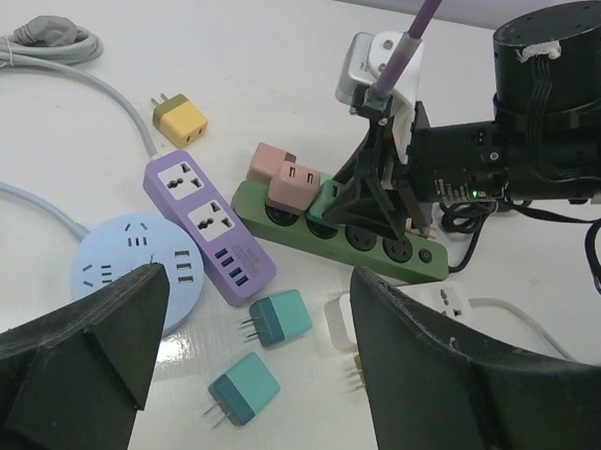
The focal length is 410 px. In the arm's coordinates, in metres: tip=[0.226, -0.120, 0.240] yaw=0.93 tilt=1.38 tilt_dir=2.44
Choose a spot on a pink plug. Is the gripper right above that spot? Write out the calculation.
Pink plug: at (294, 183)
Where the gripper would land: (178, 365)
Offset right in the image ≈ 0.079 m
Offset up in the image ≈ 0.154 m
Image right, in the arm's axes = (cos(yaw), sin(yaw)) = (cos(0.93), sin(0.93)) = (0.598, 0.802)
Image up, in the arm's axes = (-sin(yaw), cos(yaw)) = (-0.802, 0.598)
Move = offset right · image right + offset up · image up = 0.079 · (0.598, 0.802) + 0.154 · (-0.802, 0.598) = (-0.076, 0.155) m
Target = tip + move = (0.226, -0.120) + (-0.076, 0.155) = (0.150, 0.035) m
Length of the move = √((-0.076)² + 0.155²) = 0.173 m
Lined up (within 0.02 m)? 0.173 ≥ 0.02, so no
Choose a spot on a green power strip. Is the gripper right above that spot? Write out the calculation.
Green power strip: at (418, 262)
Where the gripper would land: (178, 365)
Offset right in the image ≈ 0.241 m
Offset up in the image ≈ 0.119 m
Image right, in the arm's axes = (cos(yaw), sin(yaw)) = (cos(0.93), sin(0.93)) = (0.598, 0.802)
Image up, in the arm's axes = (-sin(yaw), cos(yaw)) = (-0.802, 0.598)
Move = offset right · image right + offset up · image up = 0.241 · (0.598, 0.802) + 0.119 · (-0.802, 0.598) = (0.049, 0.264) m
Target = tip + move = (0.226, -0.120) + (0.049, 0.264) = (0.275, 0.144) m
Length of the move = √(0.049² + 0.264²) = 0.269 m
Lined up (within 0.02 m)? 0.269 ≥ 0.02, so no
